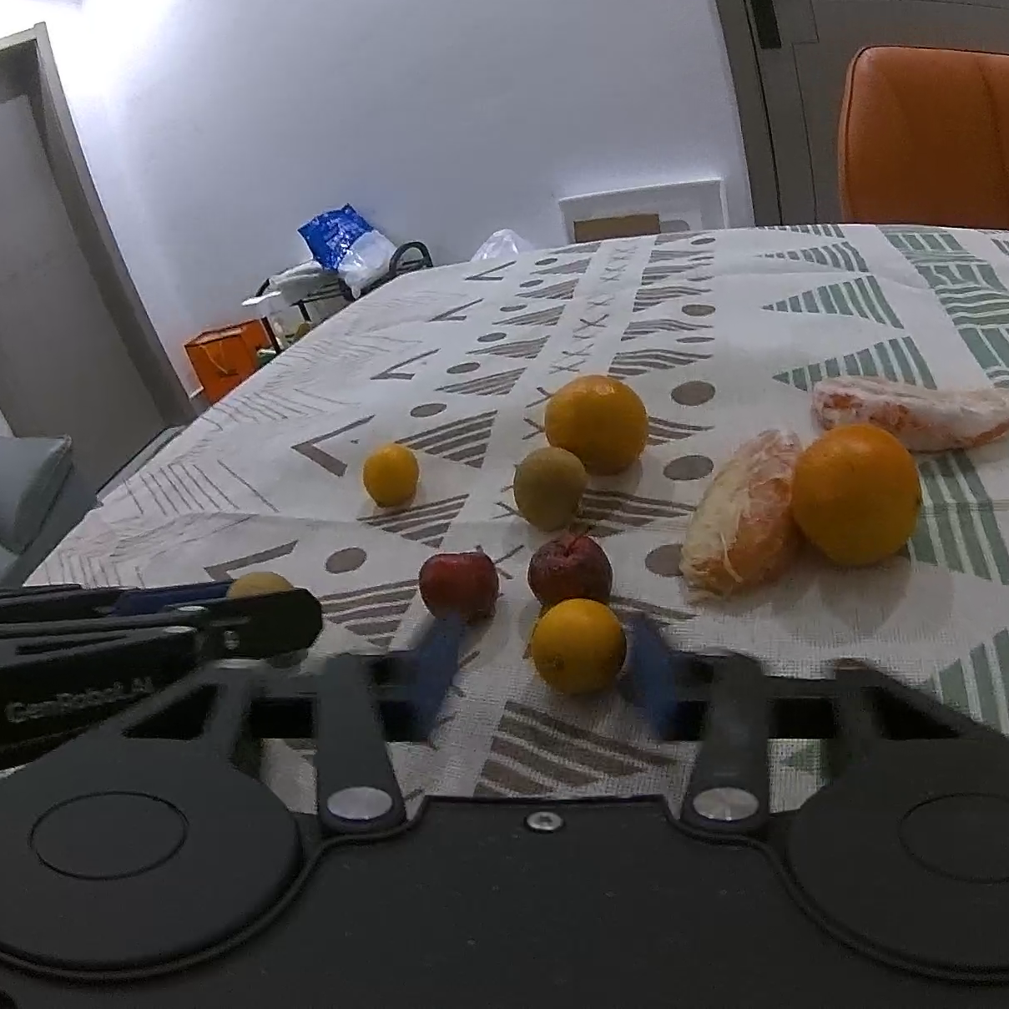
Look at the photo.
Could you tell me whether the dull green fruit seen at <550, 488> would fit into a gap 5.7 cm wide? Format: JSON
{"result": true}

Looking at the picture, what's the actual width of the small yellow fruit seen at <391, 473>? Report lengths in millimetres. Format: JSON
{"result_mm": 25}

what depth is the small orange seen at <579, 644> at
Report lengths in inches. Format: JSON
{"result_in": 6.0}

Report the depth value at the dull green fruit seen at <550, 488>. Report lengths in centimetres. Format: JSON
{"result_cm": 21.3}

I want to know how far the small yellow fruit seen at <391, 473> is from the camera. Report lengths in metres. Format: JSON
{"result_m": 0.253}

